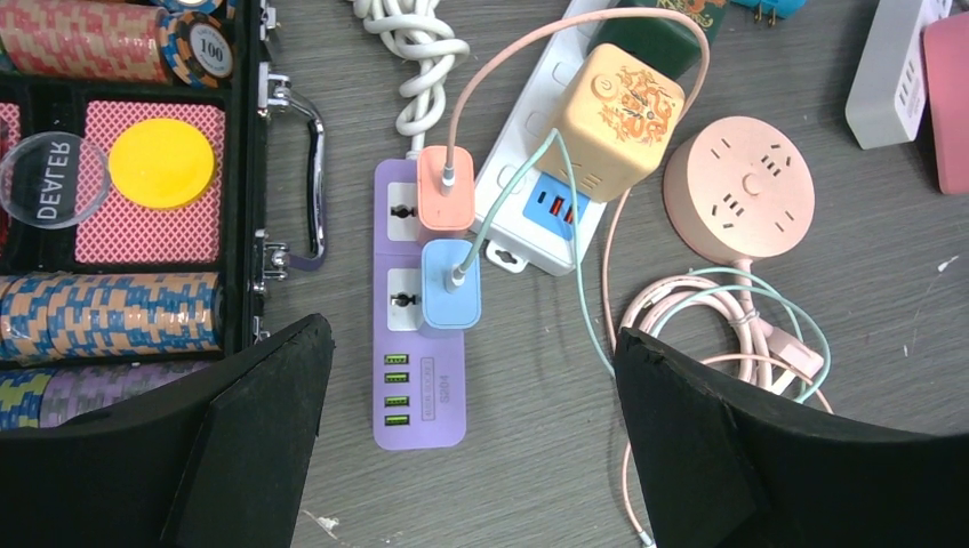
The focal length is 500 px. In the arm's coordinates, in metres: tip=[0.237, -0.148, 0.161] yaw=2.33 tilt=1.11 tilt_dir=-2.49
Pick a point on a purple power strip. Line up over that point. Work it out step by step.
Purple power strip: pixel (418, 362)
Where the gripper would land: (429, 359)
Gap right in the picture ~ -0.006 m
Gap up in the picture ~ -0.002 m
Picture right, in the arm's axes = (cos(yaw), sin(yaw)) = (cos(2.33), sin(2.33)) = (-0.688, 0.725)
Picture up, in the arm's axes = (-sin(yaw), cos(yaw)) = (-0.725, -0.688)
Move = gap right * picture right + gap up * picture up = -0.006 * (-0.688, 0.725) + (-0.002) * (-0.725, -0.688) = (0.006, -0.003) m
Goal = tip + move = (0.237, -0.148) + (0.006, -0.003) = (0.243, -0.151) m
Distance to move = sqrt(0.006**2 + (-0.003)**2) = 0.007 m
Lined up to begin with (within 0.02 m)? 0.007 < 0.02, so yes
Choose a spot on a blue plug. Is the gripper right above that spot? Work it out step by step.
Blue plug: pixel (449, 303)
Where the gripper would land: (429, 359)
Gap right in the picture ~ 0.004 m
Gap up in the picture ~ 0.023 m
Picture right, in the arm's axes = (cos(yaw), sin(yaw)) = (cos(2.33), sin(2.33)) = (-0.688, 0.725)
Picture up, in the arm's axes = (-sin(yaw), cos(yaw)) = (-0.725, -0.688)
Move = gap right * picture right + gap up * picture up = 0.004 * (-0.688, 0.725) + 0.023 * (-0.725, -0.688) = (-0.019, -0.013) m
Goal = tip + move = (0.237, -0.148) + (-0.019, -0.013) = (0.218, -0.161) m
Distance to move = sqrt((-0.019)**2 + (-0.013)**2) = 0.023 m
Lined up (within 0.02 m)? 0.023 >= 0.02, so no
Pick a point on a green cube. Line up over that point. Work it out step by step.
Green cube: pixel (657, 40)
Where the gripper would land: (429, 359)
Gap right in the picture ~ 0.119 m
Gap up in the picture ~ 0.176 m
Picture right, in the arm's axes = (cos(yaw), sin(yaw)) = (cos(2.33), sin(2.33)) = (-0.688, 0.725)
Picture up, in the arm's axes = (-sin(yaw), cos(yaw)) = (-0.725, -0.688)
Move = gap right * picture right + gap up * picture up = 0.119 * (-0.688, 0.725) + 0.176 * (-0.725, -0.688) = (-0.209, -0.035) m
Goal = tip + move = (0.237, -0.148) + (-0.209, -0.035) = (0.028, -0.183) m
Distance to move = sqrt((-0.209)**2 + (-0.035)**2) = 0.212 m
Lined up to begin with (within 0.02 m)? 0.212 >= 0.02, so no
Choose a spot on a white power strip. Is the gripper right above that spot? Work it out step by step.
White power strip: pixel (886, 97)
Where the gripper would land: (429, 359)
Gap right in the picture ~ 0.325 m
Gap up in the picture ~ 0.190 m
Picture right, in the arm's axes = (cos(yaw), sin(yaw)) = (cos(2.33), sin(2.33)) = (-0.688, 0.725)
Picture up, in the arm's axes = (-sin(yaw), cos(yaw)) = (-0.725, -0.688)
Move = gap right * picture right + gap up * picture up = 0.325 * (-0.688, 0.725) + 0.190 * (-0.725, -0.688) = (-0.361, 0.105) m
Goal = tip + move = (0.237, -0.148) + (-0.361, 0.105) = (-0.124, -0.043) m
Distance to move = sqrt((-0.361)**2 + 0.105**2) = 0.376 m
Lined up (within 0.02 m)? 0.376 >= 0.02, so no
